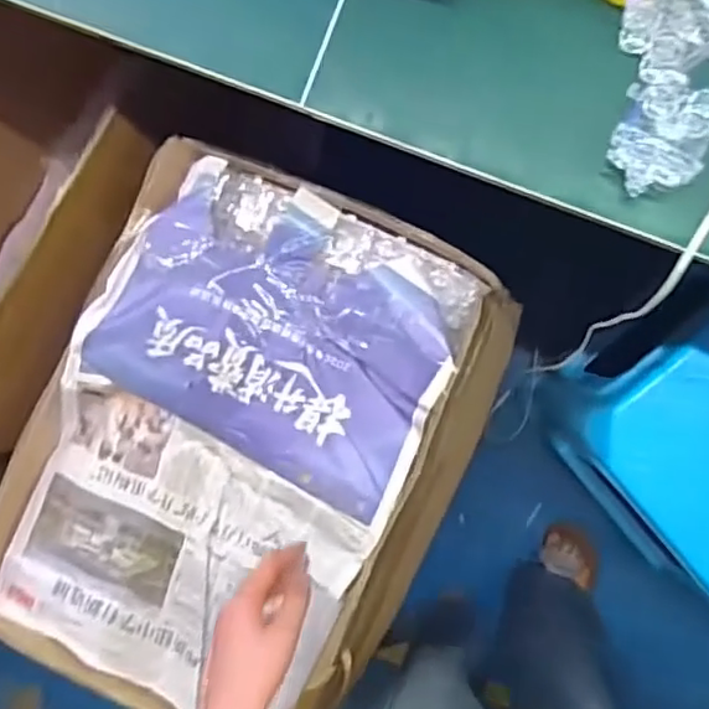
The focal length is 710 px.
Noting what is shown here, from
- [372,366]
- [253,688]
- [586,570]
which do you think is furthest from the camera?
[586,570]

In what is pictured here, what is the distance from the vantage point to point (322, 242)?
0.695 m

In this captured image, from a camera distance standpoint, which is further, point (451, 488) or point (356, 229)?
point (451, 488)

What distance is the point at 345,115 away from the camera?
1.518 feet

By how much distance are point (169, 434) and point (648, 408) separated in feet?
1.571

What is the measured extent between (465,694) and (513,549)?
1.619ft

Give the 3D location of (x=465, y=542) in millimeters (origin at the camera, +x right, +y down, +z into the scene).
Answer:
(192, 314, 1209)

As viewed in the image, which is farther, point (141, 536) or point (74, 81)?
point (74, 81)

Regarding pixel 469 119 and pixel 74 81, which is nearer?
pixel 469 119

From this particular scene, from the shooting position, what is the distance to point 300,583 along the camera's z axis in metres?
0.548

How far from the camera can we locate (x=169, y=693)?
751mm

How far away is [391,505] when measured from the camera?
677mm

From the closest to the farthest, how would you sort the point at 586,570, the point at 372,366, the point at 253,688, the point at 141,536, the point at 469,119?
the point at 469,119 < the point at 253,688 < the point at 372,366 < the point at 141,536 < the point at 586,570

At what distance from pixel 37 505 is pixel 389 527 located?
385 millimetres

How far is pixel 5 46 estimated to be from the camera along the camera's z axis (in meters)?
1.126

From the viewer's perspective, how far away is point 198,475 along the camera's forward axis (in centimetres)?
74.5

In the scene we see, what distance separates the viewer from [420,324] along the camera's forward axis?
2.194 feet

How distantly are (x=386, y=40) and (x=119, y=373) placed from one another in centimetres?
44.3

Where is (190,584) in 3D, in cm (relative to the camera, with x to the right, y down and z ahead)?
(-15.5, 22.3, 74.4)

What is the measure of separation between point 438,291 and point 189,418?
0.276 metres

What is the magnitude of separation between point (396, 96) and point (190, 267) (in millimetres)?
328

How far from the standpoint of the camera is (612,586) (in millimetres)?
1358

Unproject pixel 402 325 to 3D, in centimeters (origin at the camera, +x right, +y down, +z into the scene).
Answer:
(4.7, -2.9, 67.2)
